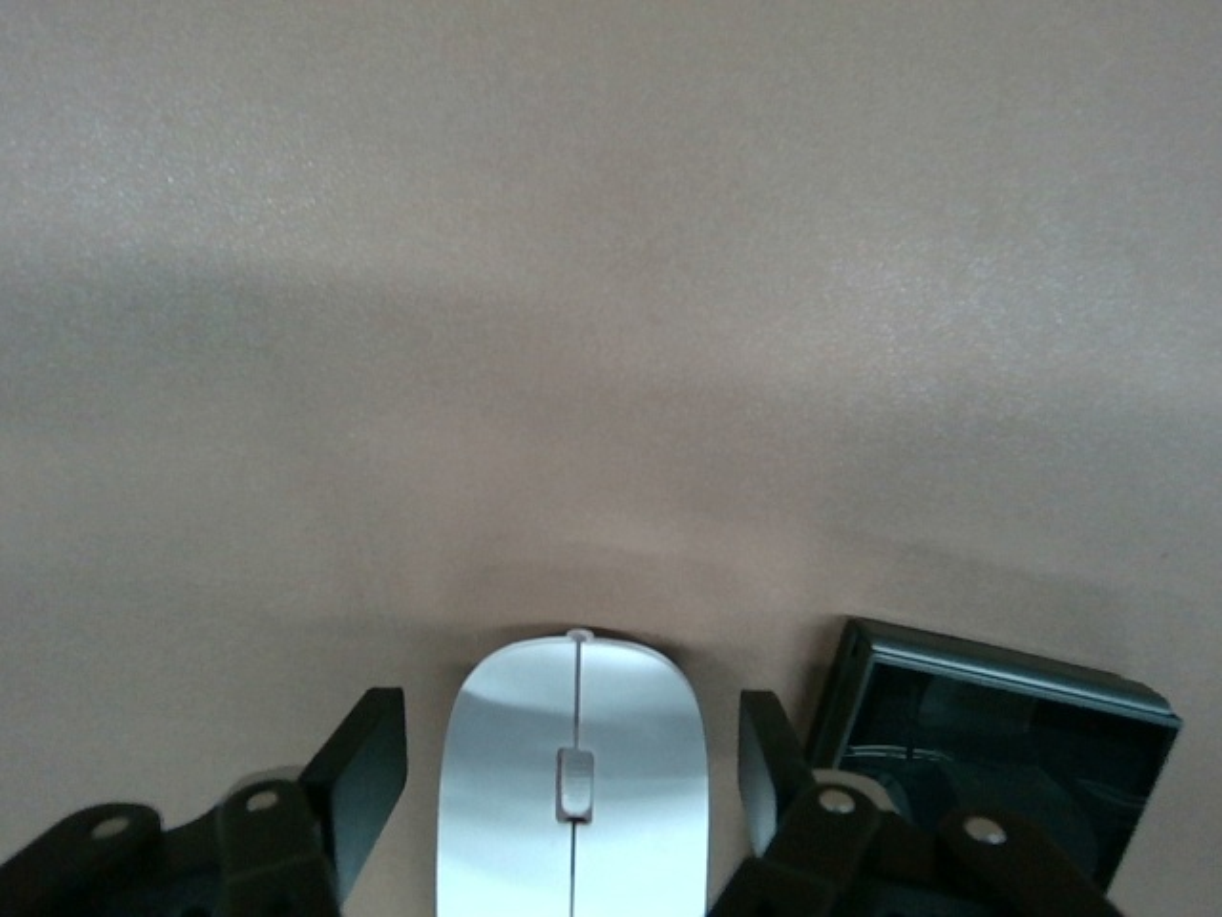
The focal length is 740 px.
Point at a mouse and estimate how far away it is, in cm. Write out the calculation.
Position in the image: (575, 755)
Edge pixels: (442, 772), (707, 772)
Size in pixels = 707 - 442 = 265 px
Real size ≈ 5.5 cm
Depth = focal length × real size / size in pixels = 740 × 5.5 / 265 = 15.4 cm
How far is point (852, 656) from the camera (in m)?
0.16
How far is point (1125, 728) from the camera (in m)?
0.16
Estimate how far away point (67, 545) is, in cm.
15.7
